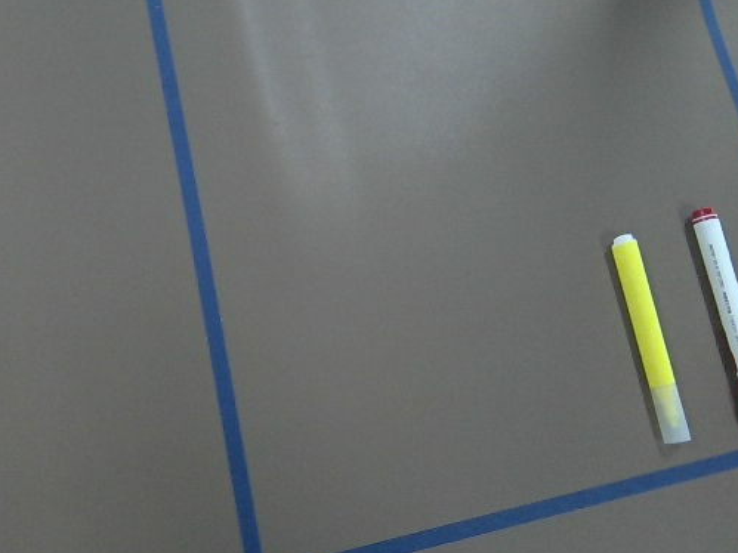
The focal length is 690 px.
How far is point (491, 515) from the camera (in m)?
0.386
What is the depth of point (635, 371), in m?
0.416
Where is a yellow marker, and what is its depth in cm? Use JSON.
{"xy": [626, 253], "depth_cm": 42.7}
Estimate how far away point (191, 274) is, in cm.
40.0
